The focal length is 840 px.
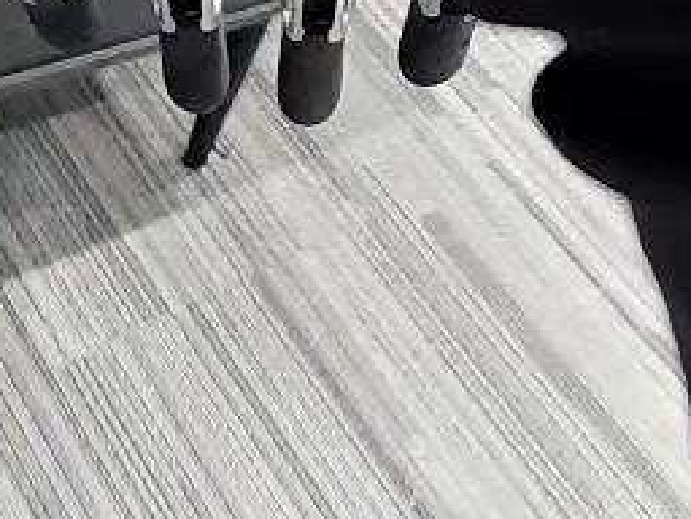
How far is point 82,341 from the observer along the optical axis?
0.703 m

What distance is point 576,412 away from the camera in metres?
0.805

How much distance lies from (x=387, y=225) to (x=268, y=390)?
0.213m

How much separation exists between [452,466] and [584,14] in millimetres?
706

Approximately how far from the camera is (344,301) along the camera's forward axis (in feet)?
2.578

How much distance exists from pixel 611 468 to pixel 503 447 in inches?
4.12

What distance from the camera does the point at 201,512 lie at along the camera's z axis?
66.2 cm

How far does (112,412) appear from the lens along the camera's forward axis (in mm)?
680

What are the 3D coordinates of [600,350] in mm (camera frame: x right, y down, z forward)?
(244, 86, 845)

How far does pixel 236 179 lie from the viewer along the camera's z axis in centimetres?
81.8

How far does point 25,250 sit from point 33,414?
152 millimetres

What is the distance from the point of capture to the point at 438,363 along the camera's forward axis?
785 mm

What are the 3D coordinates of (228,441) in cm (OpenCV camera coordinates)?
(-9.7, 14.8, 69.3)

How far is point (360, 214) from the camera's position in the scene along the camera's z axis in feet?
2.743

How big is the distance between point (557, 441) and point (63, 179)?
1.677 feet

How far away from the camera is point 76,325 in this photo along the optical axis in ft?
2.329

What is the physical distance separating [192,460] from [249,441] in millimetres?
49

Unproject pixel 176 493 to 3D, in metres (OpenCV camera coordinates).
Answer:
(-0.133, 0.182, 0.664)
